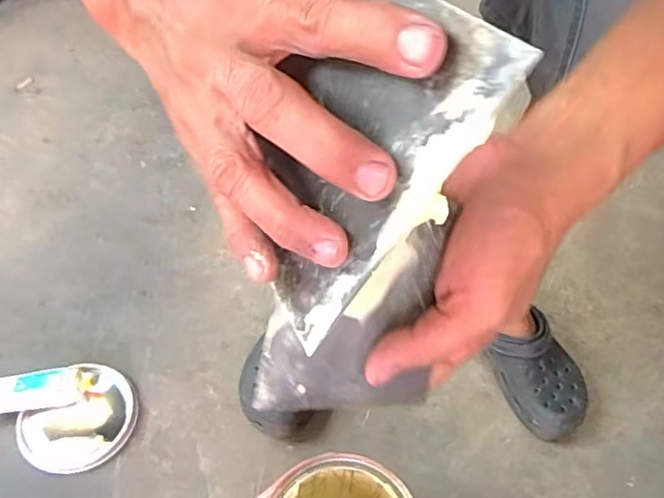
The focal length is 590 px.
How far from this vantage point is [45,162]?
3.604 feet

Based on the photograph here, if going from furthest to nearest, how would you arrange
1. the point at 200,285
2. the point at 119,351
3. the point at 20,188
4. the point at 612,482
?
the point at 20,188 > the point at 200,285 > the point at 119,351 > the point at 612,482

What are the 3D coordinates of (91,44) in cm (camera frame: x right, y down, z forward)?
(-50.0, -42.1, 129.6)

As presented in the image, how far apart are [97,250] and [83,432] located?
31.5cm

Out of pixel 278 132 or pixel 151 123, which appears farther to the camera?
pixel 151 123

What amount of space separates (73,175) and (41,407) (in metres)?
0.454

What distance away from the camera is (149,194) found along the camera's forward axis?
104.5 centimetres

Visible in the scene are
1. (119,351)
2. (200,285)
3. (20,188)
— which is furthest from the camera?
(20,188)

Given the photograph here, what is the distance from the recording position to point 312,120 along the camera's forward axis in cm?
20.6

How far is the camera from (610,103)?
0.270 m

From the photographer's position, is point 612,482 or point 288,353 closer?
point 288,353

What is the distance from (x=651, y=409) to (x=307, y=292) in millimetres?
734

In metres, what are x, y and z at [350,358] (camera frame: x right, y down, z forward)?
(0.009, 0.054, 0.289)

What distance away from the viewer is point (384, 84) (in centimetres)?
21.9

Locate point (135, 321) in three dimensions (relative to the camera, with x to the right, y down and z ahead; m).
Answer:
(-0.292, 0.109, 0.888)

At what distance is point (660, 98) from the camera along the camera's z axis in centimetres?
26.0

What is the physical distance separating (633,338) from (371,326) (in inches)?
28.81

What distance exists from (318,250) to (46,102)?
1158 millimetres

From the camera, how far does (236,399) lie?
0.807 meters

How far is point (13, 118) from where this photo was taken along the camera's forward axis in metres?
1.179

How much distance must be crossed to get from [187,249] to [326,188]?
76.9 cm

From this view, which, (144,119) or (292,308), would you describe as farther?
(144,119)

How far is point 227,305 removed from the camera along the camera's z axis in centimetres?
91.4
